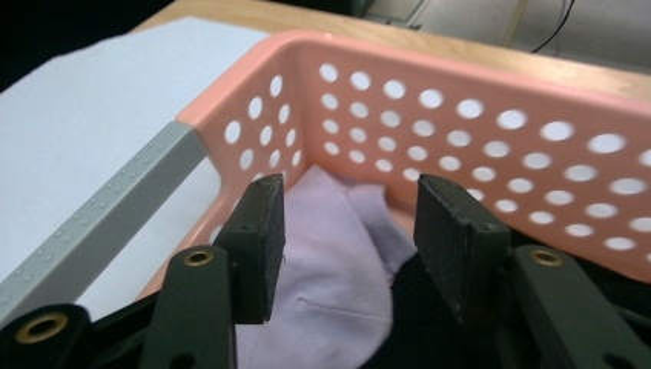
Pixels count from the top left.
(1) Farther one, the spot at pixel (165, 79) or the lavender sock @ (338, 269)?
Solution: The spot at pixel (165, 79) is the farther one.
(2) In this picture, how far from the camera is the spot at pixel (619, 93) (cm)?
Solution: Roughly 24.7 cm from the viewpoint.
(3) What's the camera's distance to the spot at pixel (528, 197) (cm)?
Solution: 14.2 cm.
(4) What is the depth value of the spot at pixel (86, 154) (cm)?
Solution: 23.9 cm.
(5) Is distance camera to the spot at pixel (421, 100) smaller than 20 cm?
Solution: yes
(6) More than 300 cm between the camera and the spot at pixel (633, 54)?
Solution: no
